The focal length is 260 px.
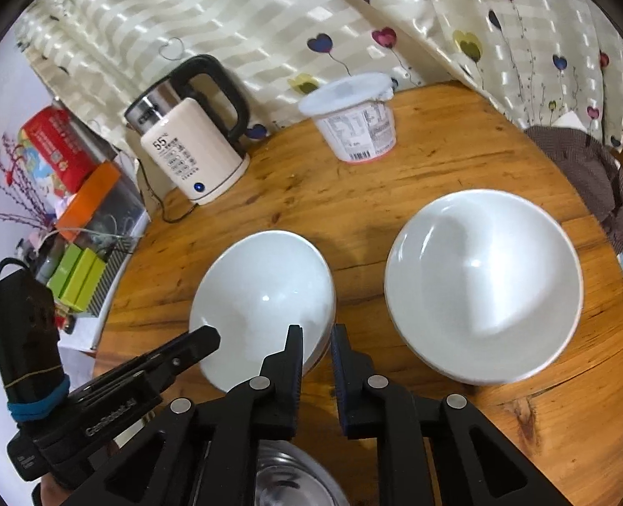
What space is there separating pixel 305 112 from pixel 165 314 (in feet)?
1.033

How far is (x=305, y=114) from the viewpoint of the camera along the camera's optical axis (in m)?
0.266

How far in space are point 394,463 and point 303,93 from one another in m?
0.545

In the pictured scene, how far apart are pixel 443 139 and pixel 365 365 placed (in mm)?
299

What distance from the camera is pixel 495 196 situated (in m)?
0.124

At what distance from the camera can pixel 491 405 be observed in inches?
4.24

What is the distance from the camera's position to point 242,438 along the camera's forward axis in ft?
0.166

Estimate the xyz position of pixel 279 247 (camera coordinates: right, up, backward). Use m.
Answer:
(-0.023, 0.004, -0.182)

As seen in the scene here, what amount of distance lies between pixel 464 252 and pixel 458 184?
0.377 feet

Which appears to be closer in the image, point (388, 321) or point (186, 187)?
point (388, 321)

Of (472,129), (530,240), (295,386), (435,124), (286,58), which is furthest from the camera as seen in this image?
(286,58)

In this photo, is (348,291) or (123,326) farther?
(123,326)

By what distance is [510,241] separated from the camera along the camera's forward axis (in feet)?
0.404

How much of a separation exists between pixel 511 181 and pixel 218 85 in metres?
0.426

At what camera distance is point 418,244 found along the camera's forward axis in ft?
0.449

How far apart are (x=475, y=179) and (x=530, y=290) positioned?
0.142 metres

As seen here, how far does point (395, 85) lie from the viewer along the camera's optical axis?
1.414 feet

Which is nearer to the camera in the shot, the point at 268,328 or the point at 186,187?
the point at 268,328

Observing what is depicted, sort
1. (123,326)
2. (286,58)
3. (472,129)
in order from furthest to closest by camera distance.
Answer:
(286,58) → (123,326) → (472,129)

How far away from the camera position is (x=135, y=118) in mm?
311

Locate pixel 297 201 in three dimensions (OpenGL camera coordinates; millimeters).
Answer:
(-17, 64, -313)

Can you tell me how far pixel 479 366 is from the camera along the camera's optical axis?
0.283 ft

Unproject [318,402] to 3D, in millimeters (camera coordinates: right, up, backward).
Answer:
(5, -106, -161)
